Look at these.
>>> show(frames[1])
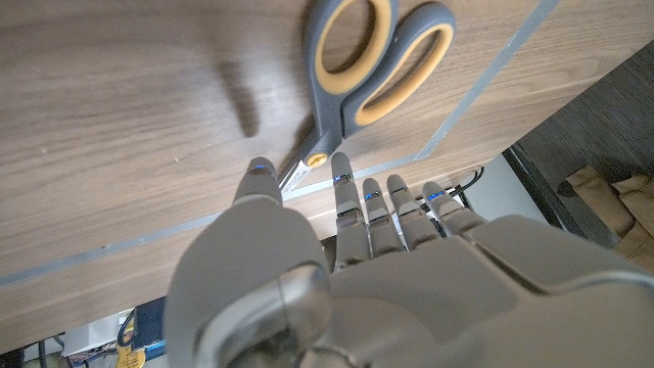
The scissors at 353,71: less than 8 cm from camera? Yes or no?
No
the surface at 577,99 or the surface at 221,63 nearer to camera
The surface at 221,63
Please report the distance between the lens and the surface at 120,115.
10.7 cm
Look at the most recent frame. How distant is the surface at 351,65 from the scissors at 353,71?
0.9 cm
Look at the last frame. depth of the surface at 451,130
25.1 cm
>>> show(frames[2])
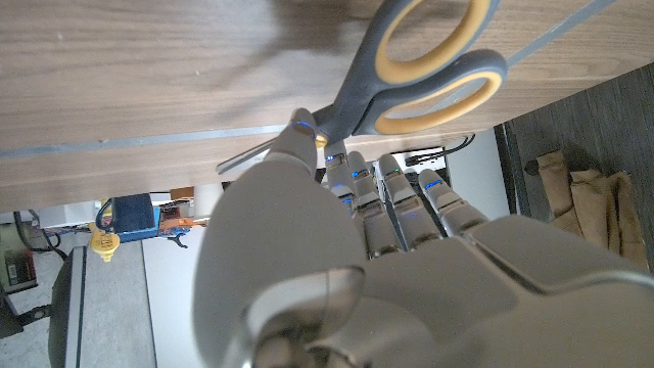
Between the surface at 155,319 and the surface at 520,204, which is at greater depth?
The surface at 155,319
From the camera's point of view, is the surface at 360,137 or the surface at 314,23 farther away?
The surface at 360,137
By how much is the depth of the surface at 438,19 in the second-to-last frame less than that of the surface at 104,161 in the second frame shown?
13.4 cm
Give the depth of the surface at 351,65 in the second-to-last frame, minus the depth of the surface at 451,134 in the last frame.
-29.6 cm
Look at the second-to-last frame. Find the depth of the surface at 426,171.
34.8 cm
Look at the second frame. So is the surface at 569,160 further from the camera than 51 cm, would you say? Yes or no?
Yes
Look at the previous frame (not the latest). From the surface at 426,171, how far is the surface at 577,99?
141.2 cm
